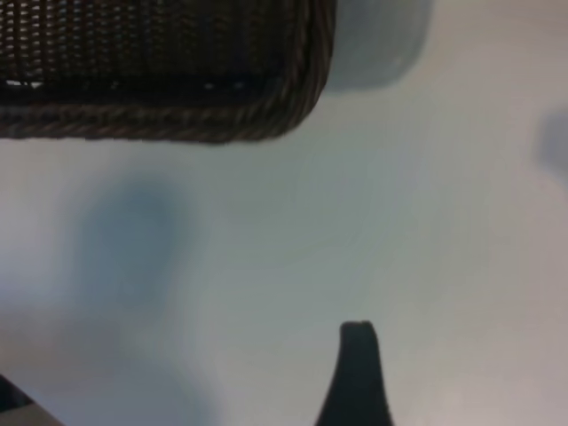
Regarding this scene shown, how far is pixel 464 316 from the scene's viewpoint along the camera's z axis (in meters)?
0.277

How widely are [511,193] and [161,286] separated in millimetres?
260

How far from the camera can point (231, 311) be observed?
0.336m

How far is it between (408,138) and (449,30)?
7.7 cm

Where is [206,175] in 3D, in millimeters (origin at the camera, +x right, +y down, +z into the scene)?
(-64, -22, 360)

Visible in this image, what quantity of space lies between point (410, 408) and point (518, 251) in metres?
0.115

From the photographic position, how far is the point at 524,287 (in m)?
0.267

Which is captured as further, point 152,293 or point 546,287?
point 152,293

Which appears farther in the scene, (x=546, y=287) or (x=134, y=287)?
(x=134, y=287)

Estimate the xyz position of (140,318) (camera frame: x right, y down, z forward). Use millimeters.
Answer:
(-116, 92, 364)

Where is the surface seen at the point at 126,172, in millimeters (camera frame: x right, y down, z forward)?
(-136, -26, 387)

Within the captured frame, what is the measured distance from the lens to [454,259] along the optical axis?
285mm

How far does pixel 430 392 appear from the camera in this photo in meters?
0.276

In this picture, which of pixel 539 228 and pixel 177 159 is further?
pixel 177 159

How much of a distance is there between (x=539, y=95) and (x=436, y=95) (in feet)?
0.198

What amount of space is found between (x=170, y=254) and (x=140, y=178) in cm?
7.0

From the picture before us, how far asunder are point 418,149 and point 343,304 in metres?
0.116

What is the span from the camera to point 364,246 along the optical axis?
308 mm

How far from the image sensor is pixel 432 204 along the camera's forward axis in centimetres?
29.6

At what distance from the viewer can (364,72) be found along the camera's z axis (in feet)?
1.072

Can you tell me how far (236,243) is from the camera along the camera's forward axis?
34.3 cm
